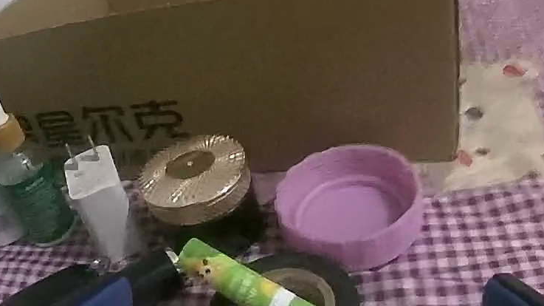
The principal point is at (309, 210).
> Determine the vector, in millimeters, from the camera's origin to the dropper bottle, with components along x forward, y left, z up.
(296, 171, -7)
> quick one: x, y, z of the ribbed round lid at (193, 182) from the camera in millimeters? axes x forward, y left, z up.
(284, 59, -15)
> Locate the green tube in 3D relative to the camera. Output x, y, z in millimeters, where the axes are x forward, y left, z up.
(230, 29, -55)
